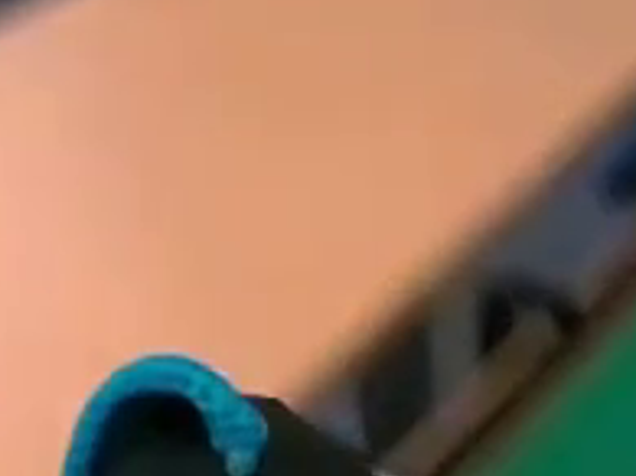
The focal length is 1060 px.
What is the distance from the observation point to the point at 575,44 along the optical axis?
110.6cm

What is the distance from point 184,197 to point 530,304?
0.321 meters

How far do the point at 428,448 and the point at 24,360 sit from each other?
32.0 centimetres

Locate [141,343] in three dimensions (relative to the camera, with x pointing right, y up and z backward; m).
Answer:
(-0.139, -0.083, -0.814)

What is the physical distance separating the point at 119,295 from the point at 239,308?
0.107 meters

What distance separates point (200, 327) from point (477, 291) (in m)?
0.215

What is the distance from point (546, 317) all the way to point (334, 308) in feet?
0.497

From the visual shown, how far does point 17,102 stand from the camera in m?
1.179

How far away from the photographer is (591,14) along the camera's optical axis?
1.152m

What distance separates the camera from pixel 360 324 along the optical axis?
803 millimetres

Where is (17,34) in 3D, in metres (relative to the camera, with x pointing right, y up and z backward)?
(-0.391, 0.266, -1.337)

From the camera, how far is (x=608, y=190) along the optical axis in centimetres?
94.7

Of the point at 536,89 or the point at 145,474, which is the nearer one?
the point at 145,474

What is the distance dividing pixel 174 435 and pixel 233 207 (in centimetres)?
86.1

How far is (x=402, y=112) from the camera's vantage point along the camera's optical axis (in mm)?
1044

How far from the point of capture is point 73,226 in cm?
95.6

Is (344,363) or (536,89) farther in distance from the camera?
(536,89)

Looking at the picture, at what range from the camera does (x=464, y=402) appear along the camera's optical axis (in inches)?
30.48

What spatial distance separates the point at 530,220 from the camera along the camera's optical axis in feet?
2.974

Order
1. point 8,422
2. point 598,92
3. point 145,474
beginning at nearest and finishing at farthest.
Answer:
point 145,474
point 8,422
point 598,92

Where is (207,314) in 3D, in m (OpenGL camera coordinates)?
(-0.090, -0.060, -0.830)

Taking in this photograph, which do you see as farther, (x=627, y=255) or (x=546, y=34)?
(x=546, y=34)

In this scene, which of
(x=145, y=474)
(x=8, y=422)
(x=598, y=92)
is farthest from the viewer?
(x=598, y=92)
